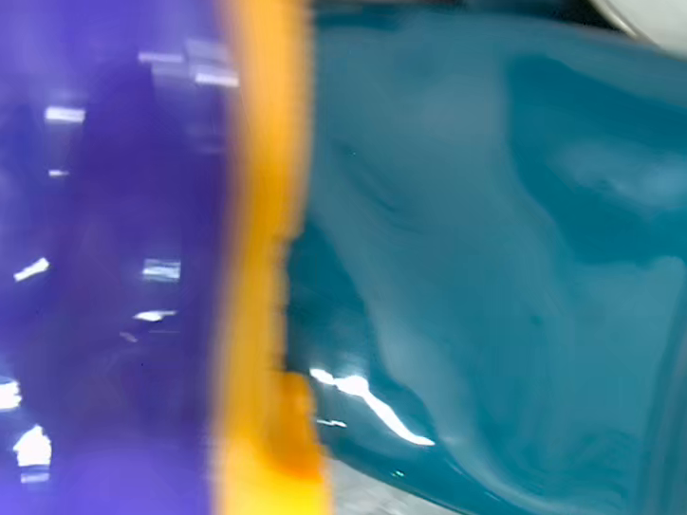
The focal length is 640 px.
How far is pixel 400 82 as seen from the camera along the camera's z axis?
0.22 metres

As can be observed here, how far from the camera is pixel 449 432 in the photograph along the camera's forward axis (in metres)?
0.22

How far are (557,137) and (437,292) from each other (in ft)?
0.18

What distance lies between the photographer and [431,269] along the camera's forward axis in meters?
0.21

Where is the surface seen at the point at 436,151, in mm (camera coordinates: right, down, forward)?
(26, -30, 216)

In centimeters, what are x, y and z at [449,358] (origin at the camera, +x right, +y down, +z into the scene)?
(3.1, 3.0, 21.8)

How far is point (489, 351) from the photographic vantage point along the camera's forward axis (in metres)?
0.22

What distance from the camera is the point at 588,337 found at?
228mm

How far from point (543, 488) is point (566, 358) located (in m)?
0.04

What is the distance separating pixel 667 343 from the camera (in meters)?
0.23

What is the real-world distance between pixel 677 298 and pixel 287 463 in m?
0.14

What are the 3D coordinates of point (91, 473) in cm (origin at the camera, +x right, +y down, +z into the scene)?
(-6.5, 5.3, 15.3)

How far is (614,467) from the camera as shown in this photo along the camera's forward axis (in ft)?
0.77

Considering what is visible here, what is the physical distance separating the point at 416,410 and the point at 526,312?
44 millimetres

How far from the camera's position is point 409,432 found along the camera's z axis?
0.711 feet

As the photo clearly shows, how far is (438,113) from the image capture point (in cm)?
21.7
